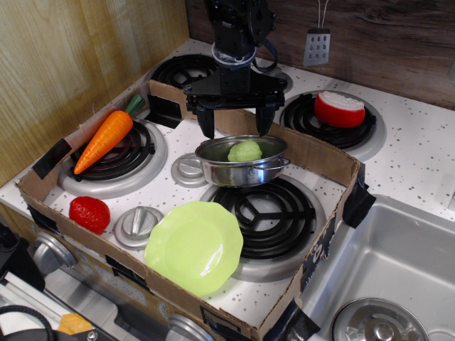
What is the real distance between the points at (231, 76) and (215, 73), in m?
0.041
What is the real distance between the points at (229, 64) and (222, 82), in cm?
3.1
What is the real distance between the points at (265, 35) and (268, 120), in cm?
9.6
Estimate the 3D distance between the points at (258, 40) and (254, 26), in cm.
2.0
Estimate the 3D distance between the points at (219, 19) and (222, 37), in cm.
1.6
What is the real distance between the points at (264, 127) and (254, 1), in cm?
15.4
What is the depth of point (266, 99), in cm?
43.4
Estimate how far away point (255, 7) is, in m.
0.338
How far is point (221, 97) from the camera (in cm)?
44.3
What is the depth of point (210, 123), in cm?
44.9
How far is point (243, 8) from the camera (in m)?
0.333
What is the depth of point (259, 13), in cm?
35.2
